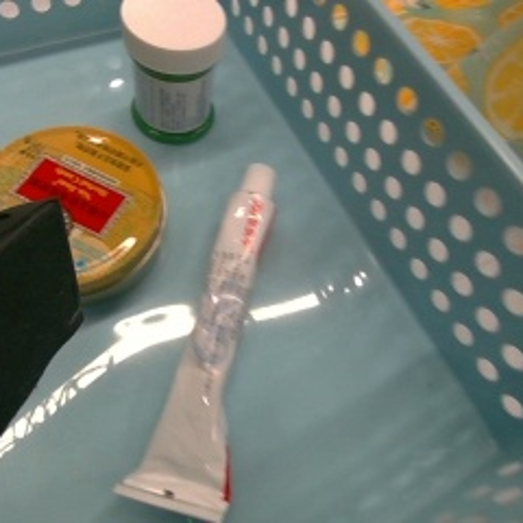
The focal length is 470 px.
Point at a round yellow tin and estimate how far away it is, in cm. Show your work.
Location: (79, 166)
Edges: (1, 153), (155, 248)
Apparent size = √((155 - 1)² + (248 - 153)²) = 181 px
True size ≈ 6.9 cm
Distance from the camera = focal length × true size / apparent size = 470 × 6.9 / 181 = 17.9 cm
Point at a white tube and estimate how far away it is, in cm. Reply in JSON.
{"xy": [179, 480], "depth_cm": 14.6}
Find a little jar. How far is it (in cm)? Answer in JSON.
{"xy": [173, 27], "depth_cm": 17.8}
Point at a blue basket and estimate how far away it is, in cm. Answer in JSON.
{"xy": [417, 412], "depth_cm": 18.1}
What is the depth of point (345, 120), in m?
0.195
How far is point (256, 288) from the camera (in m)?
0.194
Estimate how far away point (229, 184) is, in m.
0.216
